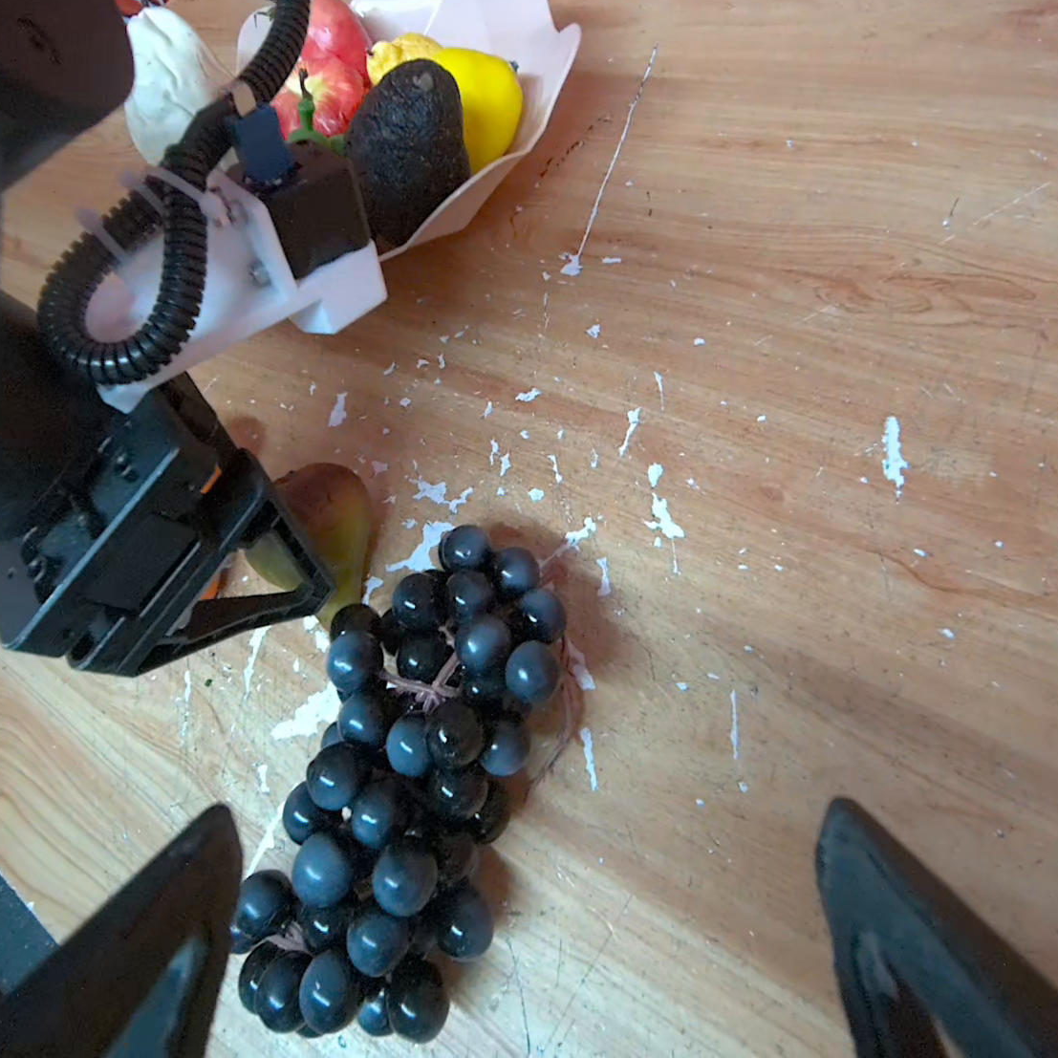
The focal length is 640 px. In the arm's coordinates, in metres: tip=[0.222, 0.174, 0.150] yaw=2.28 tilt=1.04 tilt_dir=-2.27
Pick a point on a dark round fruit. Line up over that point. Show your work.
Dark round fruit: pixel (402, 880)
Where the gripper would land: (649, 869)
Gap right in the picture ≈ -0.063 m
Gap up in the picture ≈ -0.004 m
Picture right, in the arm's axes = (cos(yaw), sin(yaw)) = (cos(2.28), sin(2.28)) = (-0.651, 0.759)
Picture up, in the arm's axes = (-sin(yaw), cos(yaw)) = (-0.759, -0.651)
Move = gap right * picture right + gap up * picture up = -0.063 * (-0.651, 0.759) + (-0.004) * (-0.759, -0.651) = (0.044, -0.045) m
Goal = tip + move = (0.222, 0.174) + (0.044, -0.045) = (0.266, 0.129) m
Length of the move = sqrt(0.044^2 + (-0.045)^2) = 0.063 m
Lined up before moving (within 0.02 m)? 0.063 >= 0.02, so no
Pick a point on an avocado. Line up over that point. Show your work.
Avocado: pixel (409, 156)
Where the gripper would land: (649, 869)
Gap right in the picture ≈ -0.071 m
Gap up in the picture ≈ 0.248 m
Picture right, in the arm's axes = (cos(yaw), sin(yaw)) = (cos(2.28), sin(2.28)) = (-0.651, 0.759)
Picture up, in the arm's axes = (-sin(yaw), cos(yaw)) = (-0.759, -0.651)
Move = gap right * picture right + gap up * picture up = -0.071 * (-0.651, 0.759) + 0.248 * (-0.759, -0.651) = (-0.142, -0.215) m
Goal = tip + move = (0.222, 0.174) + (-0.142, -0.215) = (0.080, -0.041) m
Length of the move = sqrt((-0.142)^2 + (-0.215)^2) = 0.258 m
Lined up before moving (within 0.02 m)? 0.258 >= 0.02, so no
